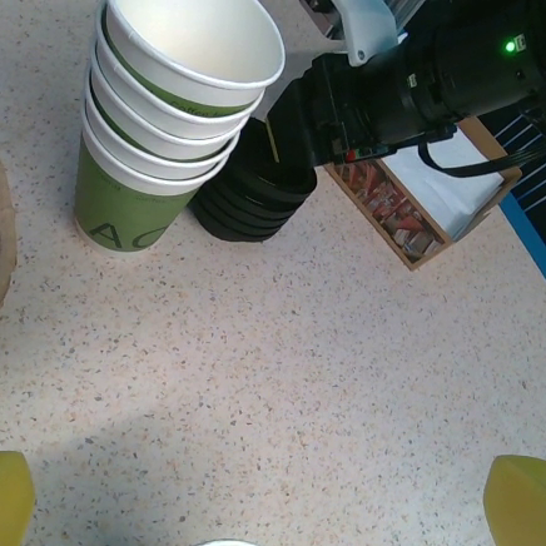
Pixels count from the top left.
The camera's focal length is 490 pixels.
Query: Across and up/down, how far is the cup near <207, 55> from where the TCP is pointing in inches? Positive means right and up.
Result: [-1.1, 2.8]
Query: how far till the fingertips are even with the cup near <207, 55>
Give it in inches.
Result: 8.9
